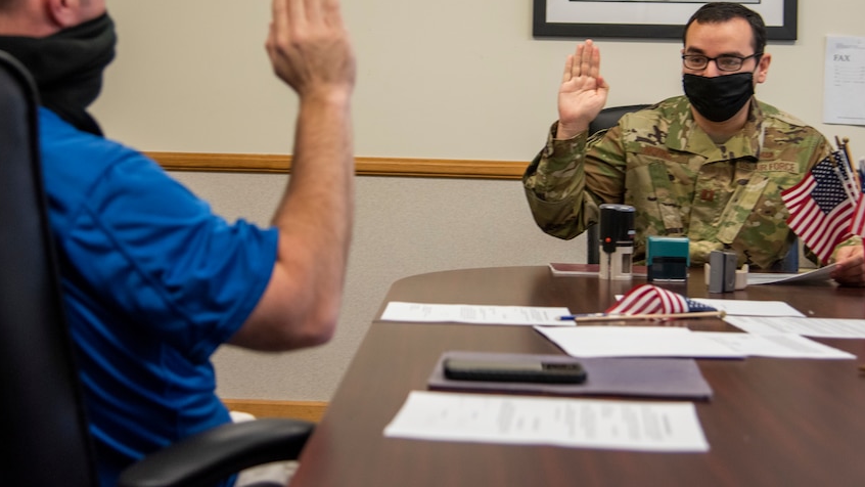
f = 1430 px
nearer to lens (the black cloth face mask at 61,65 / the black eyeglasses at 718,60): black cloth face mask
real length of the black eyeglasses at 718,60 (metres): 0.14
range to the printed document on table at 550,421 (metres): 1.31
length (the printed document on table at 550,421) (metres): 0.28
